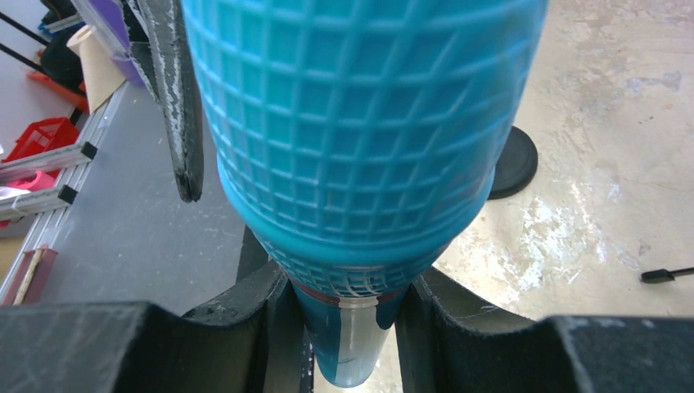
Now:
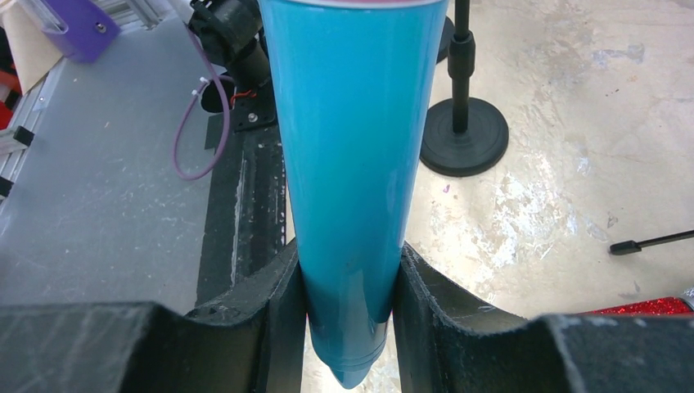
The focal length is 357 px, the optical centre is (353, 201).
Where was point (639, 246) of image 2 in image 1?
[672, 275]
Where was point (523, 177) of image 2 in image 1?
[551, 201]
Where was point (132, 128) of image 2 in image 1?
hidden
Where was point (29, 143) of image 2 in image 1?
[92, 157]
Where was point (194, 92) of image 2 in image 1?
hidden
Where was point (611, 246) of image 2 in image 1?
[643, 274]
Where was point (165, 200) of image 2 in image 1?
[208, 212]
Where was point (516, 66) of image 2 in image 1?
[547, 93]
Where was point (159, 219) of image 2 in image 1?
[202, 229]
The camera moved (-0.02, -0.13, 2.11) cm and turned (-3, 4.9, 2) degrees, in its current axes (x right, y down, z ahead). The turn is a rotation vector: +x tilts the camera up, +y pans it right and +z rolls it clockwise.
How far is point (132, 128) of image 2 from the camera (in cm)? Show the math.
Same point in image 1: hidden, so can't triangulate
Depth by eye: about 59.3 cm
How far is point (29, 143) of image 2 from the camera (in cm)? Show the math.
Same point in image 1: (92, 157)
Lens distortion: small
With the camera's turn undone = (92, 157) rotated by (3, -4.9, -2) degrees = (38, 144)
Shift in x = 38 - 29 = 9 px, too small to triangulate
Depth by eye: about 64.5 cm
